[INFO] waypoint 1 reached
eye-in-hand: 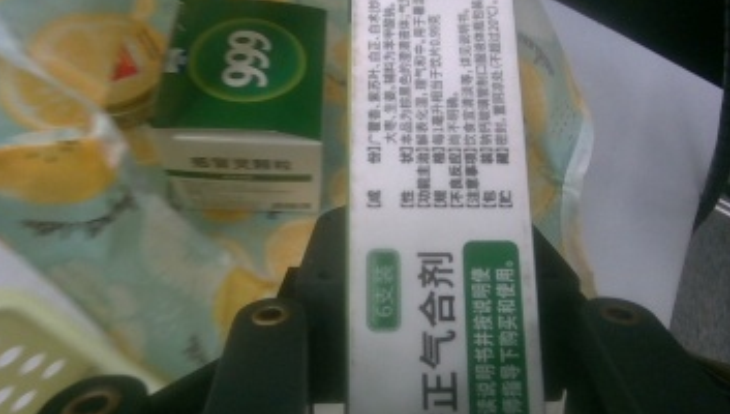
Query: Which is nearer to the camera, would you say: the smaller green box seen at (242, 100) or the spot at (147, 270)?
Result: the smaller green box seen at (242, 100)
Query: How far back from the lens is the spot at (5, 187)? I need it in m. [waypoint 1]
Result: 0.244 metres
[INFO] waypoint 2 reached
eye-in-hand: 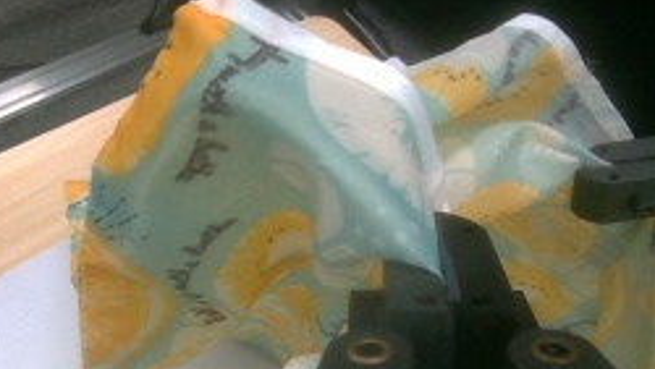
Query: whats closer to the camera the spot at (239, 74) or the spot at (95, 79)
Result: the spot at (239, 74)
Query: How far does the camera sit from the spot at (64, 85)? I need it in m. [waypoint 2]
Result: 1.344 metres
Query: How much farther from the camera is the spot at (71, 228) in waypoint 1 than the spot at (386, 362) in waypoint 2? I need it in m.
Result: 0.179 metres
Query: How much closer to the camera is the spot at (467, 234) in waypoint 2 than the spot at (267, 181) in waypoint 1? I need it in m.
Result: 0.117 metres
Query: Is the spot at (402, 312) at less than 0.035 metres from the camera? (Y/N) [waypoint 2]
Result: N
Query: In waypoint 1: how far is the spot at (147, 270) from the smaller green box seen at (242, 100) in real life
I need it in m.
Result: 0.112 metres
